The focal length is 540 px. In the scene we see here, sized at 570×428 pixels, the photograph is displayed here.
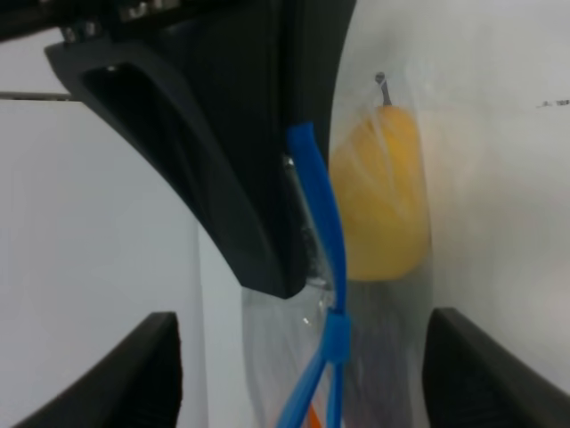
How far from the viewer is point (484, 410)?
0.303 feet

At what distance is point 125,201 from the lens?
1.672 feet

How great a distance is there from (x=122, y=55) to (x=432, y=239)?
200mm

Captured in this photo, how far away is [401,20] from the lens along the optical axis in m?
0.277

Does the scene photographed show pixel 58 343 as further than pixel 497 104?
Yes

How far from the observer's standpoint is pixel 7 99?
1.459 ft

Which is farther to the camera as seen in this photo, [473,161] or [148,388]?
[473,161]

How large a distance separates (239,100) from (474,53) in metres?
0.177

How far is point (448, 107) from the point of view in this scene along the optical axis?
256 millimetres

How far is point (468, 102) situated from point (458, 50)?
0.025m

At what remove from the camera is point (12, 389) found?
462 millimetres

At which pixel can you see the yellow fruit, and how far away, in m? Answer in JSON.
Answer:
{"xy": [383, 204], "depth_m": 0.236}

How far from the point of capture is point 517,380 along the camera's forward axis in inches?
3.54

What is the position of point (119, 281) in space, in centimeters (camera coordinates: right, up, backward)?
(-16.1, -6.1, -51.2)

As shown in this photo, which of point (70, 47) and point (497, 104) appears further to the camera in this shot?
point (497, 104)

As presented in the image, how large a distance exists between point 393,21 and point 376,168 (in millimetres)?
94

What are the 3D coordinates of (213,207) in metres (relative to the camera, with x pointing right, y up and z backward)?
(-0.018, 0.002, -0.128)

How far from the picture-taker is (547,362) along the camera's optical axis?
0.721 feet

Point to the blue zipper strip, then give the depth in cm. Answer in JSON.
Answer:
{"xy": [321, 223], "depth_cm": 11.8}
